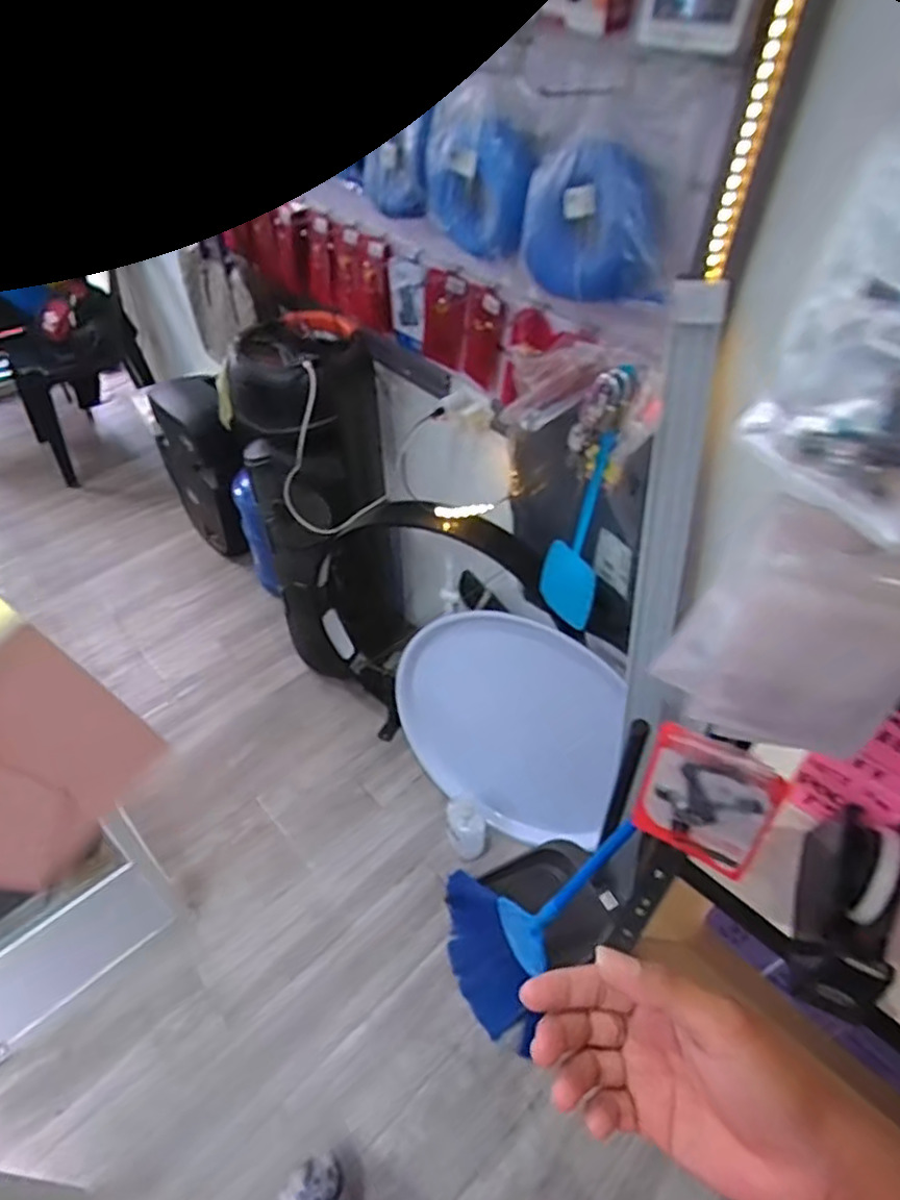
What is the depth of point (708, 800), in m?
0.565
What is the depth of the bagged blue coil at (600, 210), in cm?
79.2
